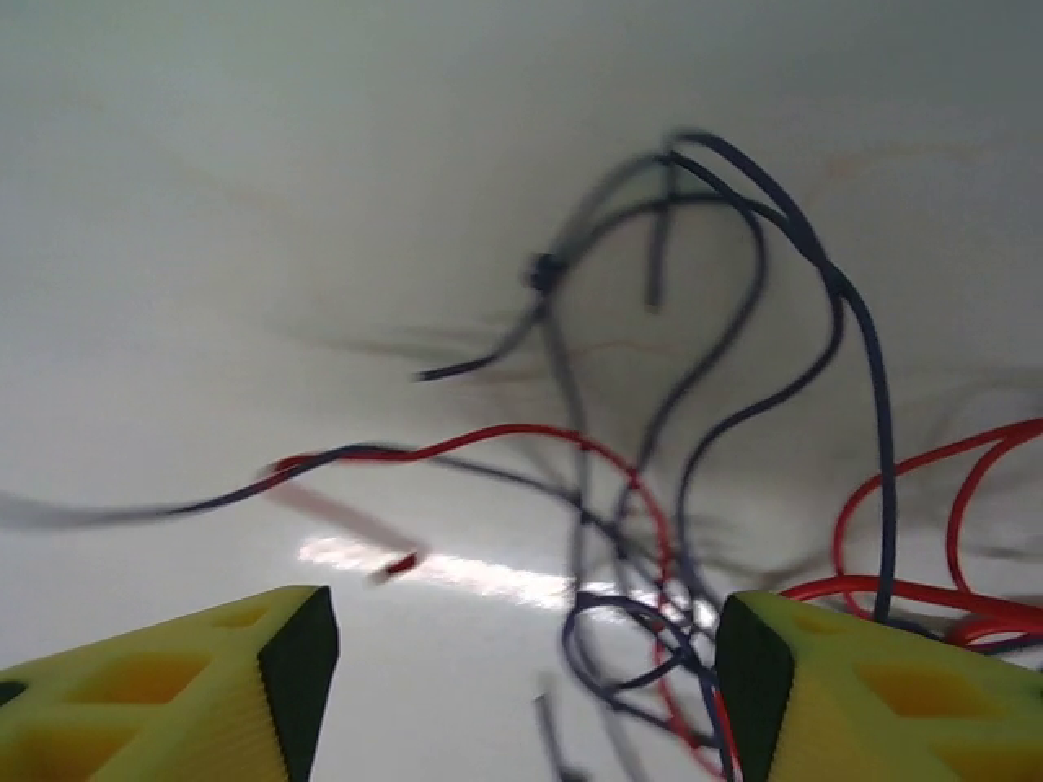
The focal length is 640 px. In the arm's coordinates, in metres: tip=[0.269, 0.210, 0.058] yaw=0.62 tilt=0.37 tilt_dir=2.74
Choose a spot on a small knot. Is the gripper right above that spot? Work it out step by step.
Small knot: pixel (548, 269)
Where the gripper would land: (567, 520)
Error right in the image ~ -0.004 m
Error up in the image ~ 0.052 m
Image right, in the arm's axes = (cos(yaw), sin(yaw)) = (cos(0.62), sin(0.62)) = (0.814, 0.581)
Image up, in the arm's axes = (-sin(yaw), cos(yaw)) = (-0.581, 0.814)
Move = error right * image right + error up * image up = -0.004 * (0.814, 0.581) + 0.052 * (-0.581, 0.814) = (-0.033, 0.040) m
Target = tip + move = (0.269, 0.210) + (-0.033, 0.040) = (0.236, 0.250) m
Length of the move = sqrt((-0.033)**2 + 0.040**2) = 0.052 m
Lined up (within 0.02 m)? 0.052 >= 0.02, so no
